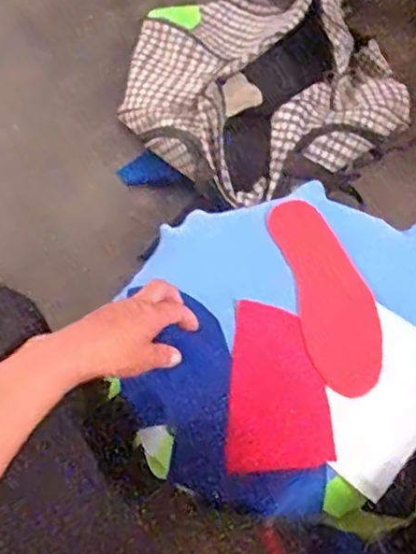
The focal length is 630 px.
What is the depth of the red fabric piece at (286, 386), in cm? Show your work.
Opposite edges: (279, 308), (279, 471)
Actual size ≈ 15.9 cm
Apparent size = 471 − 308 = 163 px
Distance = focal length × actual size ÷ apparent size = 630 × 15.9 ÷ 163 = 61.5 cm
